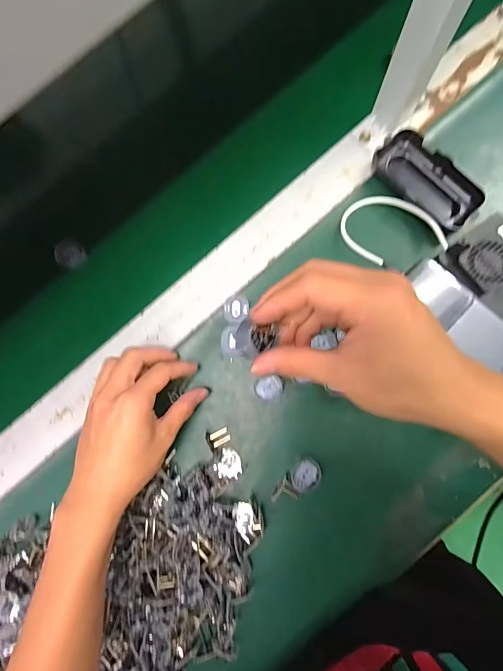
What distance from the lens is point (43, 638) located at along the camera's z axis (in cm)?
25.5

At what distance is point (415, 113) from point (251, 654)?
55.2 cm

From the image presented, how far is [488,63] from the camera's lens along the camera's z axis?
0.40 metres

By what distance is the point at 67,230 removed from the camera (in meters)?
0.97

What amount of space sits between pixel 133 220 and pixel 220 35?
60.5cm

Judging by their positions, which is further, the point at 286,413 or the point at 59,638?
the point at 286,413

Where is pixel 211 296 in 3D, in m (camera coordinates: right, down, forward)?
(-0.041, -0.040, 0.386)

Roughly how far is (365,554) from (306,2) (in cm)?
98.2

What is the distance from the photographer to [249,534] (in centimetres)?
35.4

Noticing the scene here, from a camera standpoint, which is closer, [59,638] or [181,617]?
[59,638]

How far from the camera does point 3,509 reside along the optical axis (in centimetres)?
37.0

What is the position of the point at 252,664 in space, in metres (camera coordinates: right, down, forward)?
(0.001, 0.298, 0.343)

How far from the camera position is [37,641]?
0.26 m

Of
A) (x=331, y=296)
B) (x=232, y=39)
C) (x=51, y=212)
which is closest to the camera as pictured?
(x=331, y=296)

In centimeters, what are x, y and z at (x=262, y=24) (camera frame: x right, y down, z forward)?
(2.3, -66.0, 80.4)

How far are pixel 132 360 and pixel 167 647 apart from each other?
24.8 centimetres

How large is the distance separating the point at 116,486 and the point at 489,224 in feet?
1.28

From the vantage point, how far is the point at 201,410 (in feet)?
1.24

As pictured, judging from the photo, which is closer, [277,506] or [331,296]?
[331,296]

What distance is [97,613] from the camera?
0.919ft

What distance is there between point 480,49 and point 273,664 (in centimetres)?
63.8

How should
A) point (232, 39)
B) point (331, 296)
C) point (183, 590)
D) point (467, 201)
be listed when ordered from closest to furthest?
1. point (331, 296)
2. point (183, 590)
3. point (467, 201)
4. point (232, 39)

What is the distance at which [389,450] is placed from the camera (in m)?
0.35
